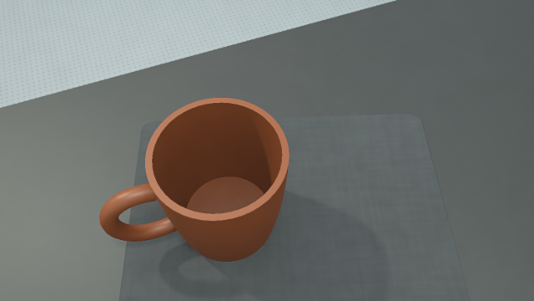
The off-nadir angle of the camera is 32 deg.
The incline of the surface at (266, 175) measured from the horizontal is 84 deg.
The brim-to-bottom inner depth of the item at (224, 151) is 75 millimetres.
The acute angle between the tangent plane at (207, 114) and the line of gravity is 1 deg.
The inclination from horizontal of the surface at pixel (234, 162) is 83 deg.
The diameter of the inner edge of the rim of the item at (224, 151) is 68 millimetres.
